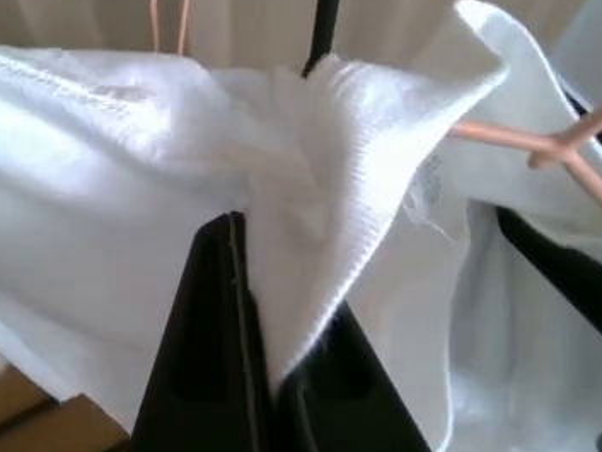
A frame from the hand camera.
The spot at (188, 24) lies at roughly 78.3 centimetres from the camera.
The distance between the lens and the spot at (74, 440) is 111.9 centimetres.
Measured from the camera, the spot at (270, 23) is 86.0 centimetres away.
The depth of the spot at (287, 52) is 92.5 centimetres.
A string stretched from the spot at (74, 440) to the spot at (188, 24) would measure 89.0 centimetres.
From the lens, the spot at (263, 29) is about 86.7 centimetres away.
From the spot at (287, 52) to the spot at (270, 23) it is 7.3 centimetres.
